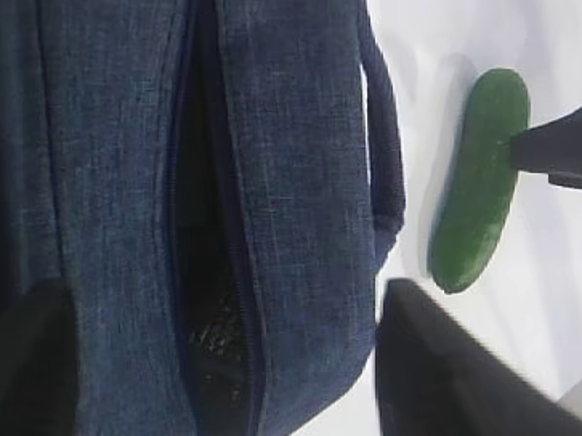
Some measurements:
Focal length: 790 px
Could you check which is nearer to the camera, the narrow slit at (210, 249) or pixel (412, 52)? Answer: the narrow slit at (210, 249)
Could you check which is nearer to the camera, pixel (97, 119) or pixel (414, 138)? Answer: pixel (97, 119)
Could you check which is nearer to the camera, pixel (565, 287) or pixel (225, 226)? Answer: pixel (225, 226)
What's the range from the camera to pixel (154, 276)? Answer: 209 millimetres
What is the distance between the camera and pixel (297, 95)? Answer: 235 millimetres
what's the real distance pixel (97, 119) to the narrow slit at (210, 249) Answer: 63 millimetres
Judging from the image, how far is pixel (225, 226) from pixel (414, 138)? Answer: 341 millimetres
